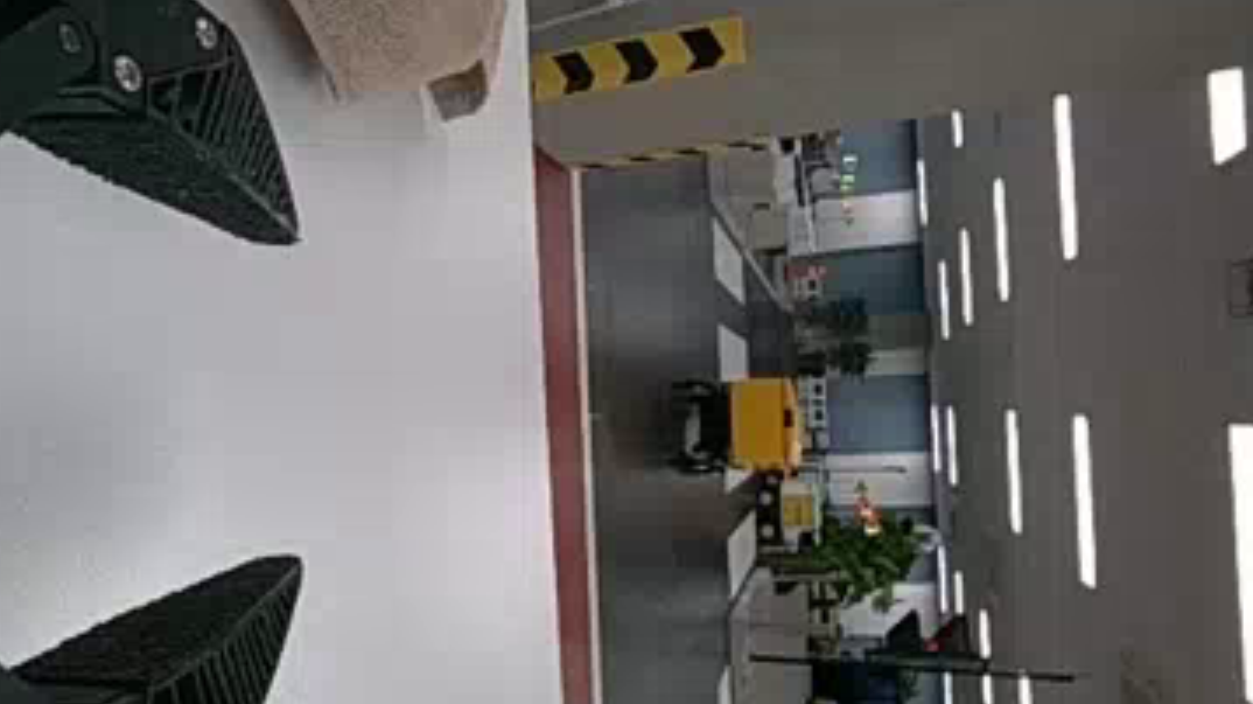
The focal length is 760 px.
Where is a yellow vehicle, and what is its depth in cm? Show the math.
Position in the image: (740, 415)
Edge pixels: (740, 383), (740, 467)
Size in pixels = 467 - 383 = 84 px
Actual size ~ 52.5 cm
Distance = focal length * actual size / size in pixels = 760 * 52.5 / 84 = 475.0 cm
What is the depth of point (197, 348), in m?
0.27
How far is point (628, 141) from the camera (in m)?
2.73
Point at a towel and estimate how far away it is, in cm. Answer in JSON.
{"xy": [407, 33], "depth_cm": 29.6}
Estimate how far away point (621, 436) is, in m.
3.74
